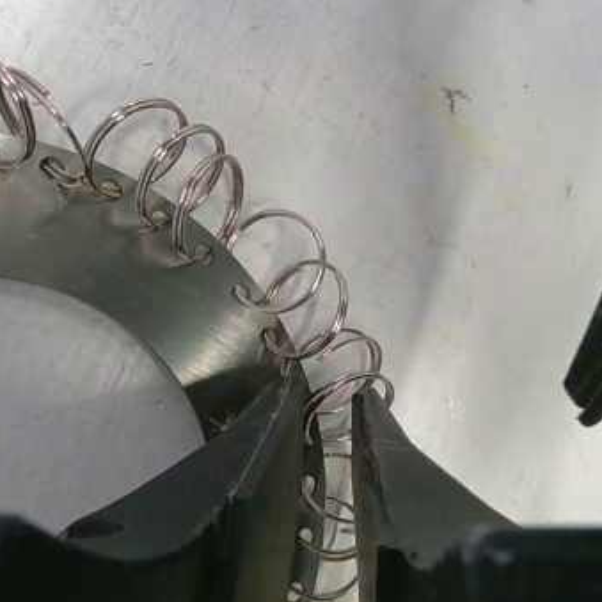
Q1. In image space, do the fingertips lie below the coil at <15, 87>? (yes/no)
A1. Yes

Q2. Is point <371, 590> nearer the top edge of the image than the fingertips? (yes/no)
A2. No

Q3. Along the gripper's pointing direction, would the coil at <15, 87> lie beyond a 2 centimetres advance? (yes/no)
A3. Yes

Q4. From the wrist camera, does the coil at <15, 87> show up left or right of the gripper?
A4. Left

